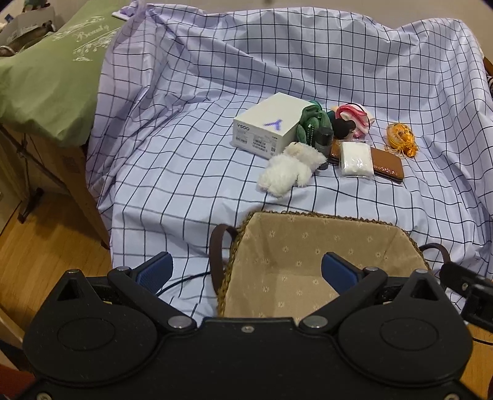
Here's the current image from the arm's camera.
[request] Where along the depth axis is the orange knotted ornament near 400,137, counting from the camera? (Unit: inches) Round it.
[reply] Roughly 16 in.
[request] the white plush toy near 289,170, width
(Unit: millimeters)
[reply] Around 67 mm across.
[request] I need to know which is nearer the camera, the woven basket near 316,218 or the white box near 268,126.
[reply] I'd say the woven basket.
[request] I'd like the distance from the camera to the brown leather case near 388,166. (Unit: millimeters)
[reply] It's roughly 356 mm from the lens.
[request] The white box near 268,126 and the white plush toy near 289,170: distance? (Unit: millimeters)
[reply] Just about 90 mm.
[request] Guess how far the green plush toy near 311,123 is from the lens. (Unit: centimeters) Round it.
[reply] Estimated at 37 cm.
